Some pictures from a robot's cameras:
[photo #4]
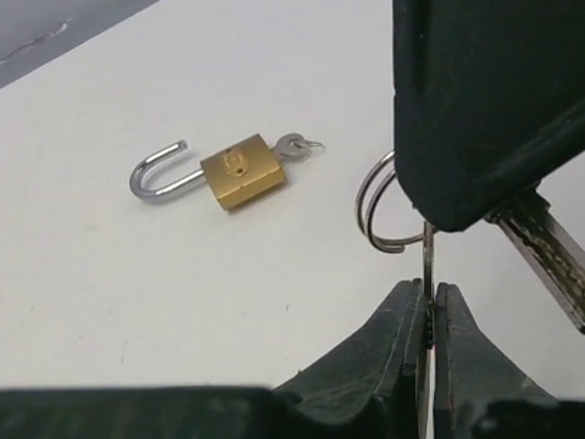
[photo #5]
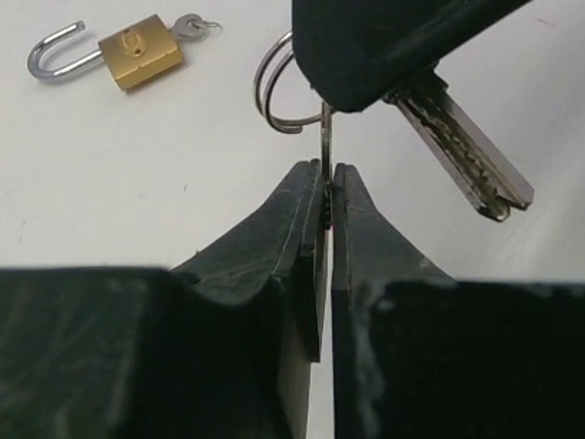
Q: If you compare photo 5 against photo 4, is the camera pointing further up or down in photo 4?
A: up
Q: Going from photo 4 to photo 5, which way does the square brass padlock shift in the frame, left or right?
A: left
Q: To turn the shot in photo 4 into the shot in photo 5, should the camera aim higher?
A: no
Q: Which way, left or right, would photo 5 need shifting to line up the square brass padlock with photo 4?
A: right
